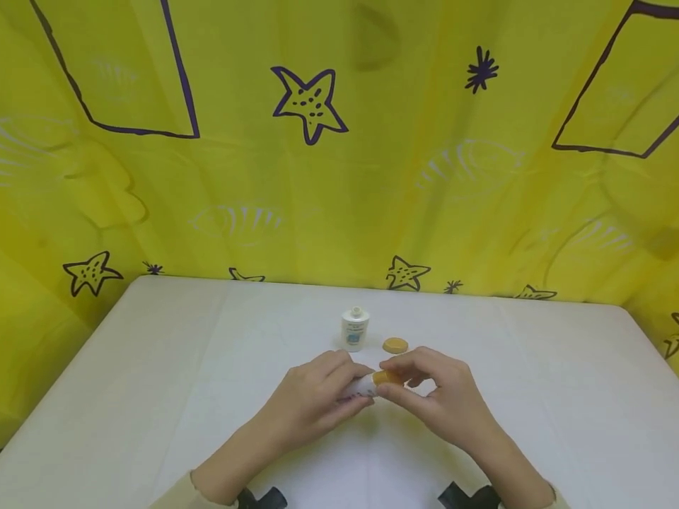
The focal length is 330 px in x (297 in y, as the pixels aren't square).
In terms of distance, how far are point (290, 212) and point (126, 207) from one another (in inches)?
10.53

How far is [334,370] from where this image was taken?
0.384 m

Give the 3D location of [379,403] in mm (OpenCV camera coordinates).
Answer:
(62, 251, 502)

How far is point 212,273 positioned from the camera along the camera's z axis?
0.684m

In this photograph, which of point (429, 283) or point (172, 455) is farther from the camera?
point (429, 283)

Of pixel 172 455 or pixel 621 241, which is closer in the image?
pixel 172 455

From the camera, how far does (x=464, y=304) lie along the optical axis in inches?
25.95

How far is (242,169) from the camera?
1.608 ft

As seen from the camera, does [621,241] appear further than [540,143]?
Yes

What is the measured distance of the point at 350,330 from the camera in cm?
51.7

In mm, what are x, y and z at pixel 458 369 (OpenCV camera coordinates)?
(128, 138, 355)

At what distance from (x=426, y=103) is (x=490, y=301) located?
1.493ft

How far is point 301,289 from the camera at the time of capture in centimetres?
66.6

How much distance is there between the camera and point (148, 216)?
0.572 m

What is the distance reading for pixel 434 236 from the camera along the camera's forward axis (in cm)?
57.6

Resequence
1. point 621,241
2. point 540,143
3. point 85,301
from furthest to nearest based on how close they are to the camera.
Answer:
point 85,301, point 621,241, point 540,143

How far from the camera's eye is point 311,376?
38.3 cm

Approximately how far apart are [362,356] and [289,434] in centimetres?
22.0

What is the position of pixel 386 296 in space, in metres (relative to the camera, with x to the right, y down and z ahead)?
(0.096, 0.095, 0.674)

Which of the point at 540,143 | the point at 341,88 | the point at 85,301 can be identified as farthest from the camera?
the point at 85,301

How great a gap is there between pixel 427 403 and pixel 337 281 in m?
0.358

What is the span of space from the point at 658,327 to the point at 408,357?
580mm

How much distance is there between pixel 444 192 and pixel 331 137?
0.194 m
